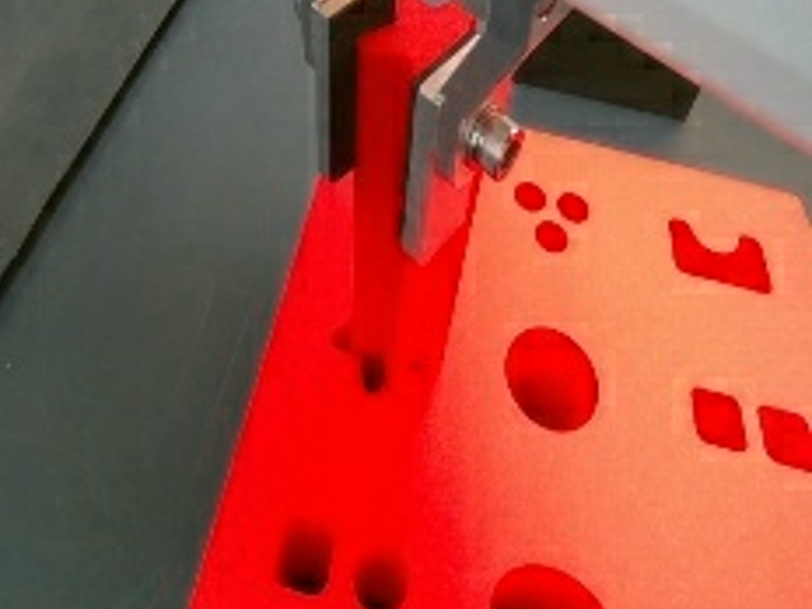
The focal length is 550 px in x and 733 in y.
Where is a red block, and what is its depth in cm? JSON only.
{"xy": [544, 533], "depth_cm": 18.0}
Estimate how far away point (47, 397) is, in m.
0.25
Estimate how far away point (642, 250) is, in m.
0.24
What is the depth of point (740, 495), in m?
0.19
